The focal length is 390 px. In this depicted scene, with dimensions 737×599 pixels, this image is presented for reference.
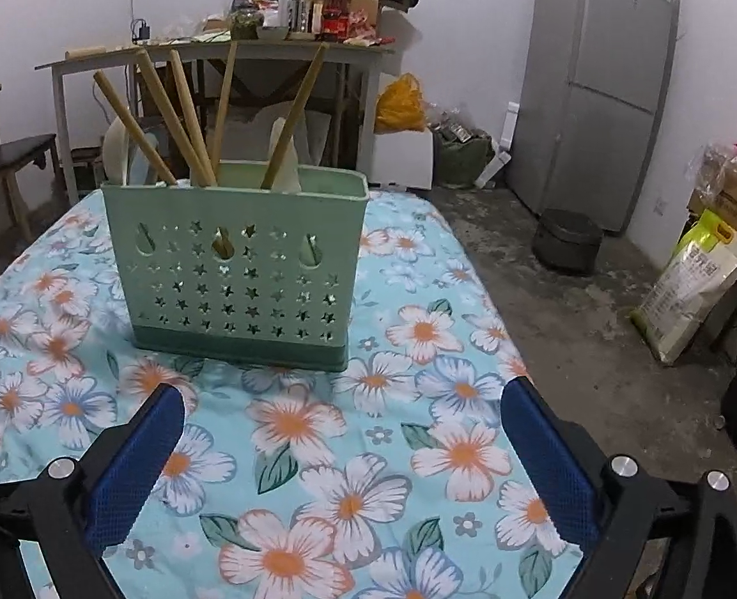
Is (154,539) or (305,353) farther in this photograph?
(305,353)

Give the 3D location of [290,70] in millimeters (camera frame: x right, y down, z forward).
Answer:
(-383, -1167, 1734)

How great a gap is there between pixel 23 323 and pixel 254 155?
1355 mm

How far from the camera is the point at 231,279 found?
26.0 cm

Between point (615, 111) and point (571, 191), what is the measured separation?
50.5 centimetres

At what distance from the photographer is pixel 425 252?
451 mm

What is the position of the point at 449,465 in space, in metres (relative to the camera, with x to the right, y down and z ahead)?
(0.056, 0.112, 0.244)

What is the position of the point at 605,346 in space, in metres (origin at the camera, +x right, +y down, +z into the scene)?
(0.806, 0.170, 1.161)

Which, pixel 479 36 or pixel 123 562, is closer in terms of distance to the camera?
pixel 123 562

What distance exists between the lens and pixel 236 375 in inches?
11.11

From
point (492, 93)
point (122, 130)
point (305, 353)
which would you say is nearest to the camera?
point (122, 130)

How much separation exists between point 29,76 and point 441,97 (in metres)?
2.28

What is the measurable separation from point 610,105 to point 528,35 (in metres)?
0.73

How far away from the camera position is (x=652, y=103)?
1.48 m

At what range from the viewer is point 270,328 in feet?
0.94

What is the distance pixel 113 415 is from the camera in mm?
228

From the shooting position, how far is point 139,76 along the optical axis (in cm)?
141.8

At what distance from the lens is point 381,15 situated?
181.3cm

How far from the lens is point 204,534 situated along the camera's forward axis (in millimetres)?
180

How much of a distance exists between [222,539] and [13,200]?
4.737ft

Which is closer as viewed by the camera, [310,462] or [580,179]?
[310,462]

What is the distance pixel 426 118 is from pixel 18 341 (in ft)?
6.97

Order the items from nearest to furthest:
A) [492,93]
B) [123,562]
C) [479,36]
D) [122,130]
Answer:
1. [123,562]
2. [122,130]
3. [479,36]
4. [492,93]
